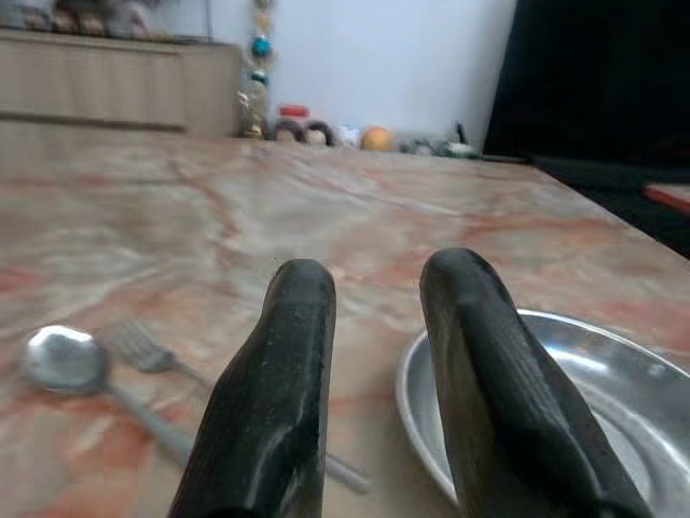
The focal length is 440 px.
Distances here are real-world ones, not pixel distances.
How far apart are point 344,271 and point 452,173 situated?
1.601 feet

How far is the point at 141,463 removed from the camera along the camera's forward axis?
0.218 meters

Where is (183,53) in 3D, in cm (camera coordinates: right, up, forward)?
(-35.5, 44.0, 92.1)

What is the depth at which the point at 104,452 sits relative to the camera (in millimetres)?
221

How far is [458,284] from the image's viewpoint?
0.089m

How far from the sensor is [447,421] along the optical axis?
3.30 inches

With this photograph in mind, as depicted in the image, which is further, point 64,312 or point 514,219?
point 514,219

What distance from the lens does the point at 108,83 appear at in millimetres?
942

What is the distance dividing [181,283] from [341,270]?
14.4cm

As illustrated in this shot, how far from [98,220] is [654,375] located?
1.718 ft

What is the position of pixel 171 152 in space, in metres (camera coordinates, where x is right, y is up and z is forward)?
(-0.315, 0.190, 0.767)

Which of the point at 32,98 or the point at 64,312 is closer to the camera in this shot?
the point at 64,312

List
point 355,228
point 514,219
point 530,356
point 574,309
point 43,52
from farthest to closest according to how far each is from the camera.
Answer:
point 43,52 > point 514,219 > point 355,228 > point 574,309 > point 530,356

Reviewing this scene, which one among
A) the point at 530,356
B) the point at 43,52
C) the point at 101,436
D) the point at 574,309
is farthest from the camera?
the point at 43,52

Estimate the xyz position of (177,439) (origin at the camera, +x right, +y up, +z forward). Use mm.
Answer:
(-91, -94, 229)

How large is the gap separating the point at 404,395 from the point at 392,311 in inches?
5.30

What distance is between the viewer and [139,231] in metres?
0.461

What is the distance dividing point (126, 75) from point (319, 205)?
64.9 cm

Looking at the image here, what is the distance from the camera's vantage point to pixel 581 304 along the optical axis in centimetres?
40.7

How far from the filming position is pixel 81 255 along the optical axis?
404 mm

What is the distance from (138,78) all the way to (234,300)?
808mm

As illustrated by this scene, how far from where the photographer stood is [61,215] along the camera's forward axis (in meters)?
0.482

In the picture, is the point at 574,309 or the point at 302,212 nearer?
the point at 574,309
